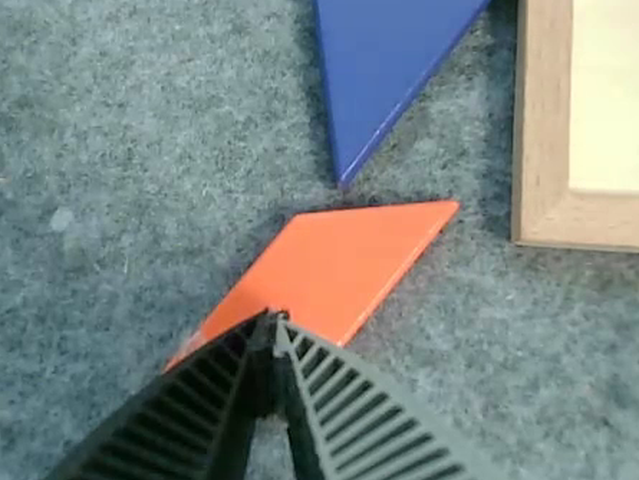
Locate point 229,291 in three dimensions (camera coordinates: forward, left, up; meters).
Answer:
(0.142, 0.020, -0.011)

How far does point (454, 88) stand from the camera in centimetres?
14.5

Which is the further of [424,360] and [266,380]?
[424,360]

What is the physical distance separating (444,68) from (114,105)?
7.7cm

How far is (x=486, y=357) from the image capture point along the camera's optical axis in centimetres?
13.5

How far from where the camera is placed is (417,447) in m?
0.09

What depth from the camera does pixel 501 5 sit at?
0.481 ft

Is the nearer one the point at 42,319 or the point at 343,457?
the point at 343,457

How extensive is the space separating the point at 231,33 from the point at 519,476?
0.376 feet

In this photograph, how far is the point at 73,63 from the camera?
154mm

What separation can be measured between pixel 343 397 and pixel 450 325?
4.6 cm

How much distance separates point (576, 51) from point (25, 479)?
150 mm

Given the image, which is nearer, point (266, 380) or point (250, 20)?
point (266, 380)

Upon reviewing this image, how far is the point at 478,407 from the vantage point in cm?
13.3

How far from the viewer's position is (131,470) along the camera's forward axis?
0.282ft

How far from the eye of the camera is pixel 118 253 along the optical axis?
0.15 metres

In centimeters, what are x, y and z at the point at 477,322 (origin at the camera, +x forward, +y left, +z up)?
(13.6, -3.3, -1.7)
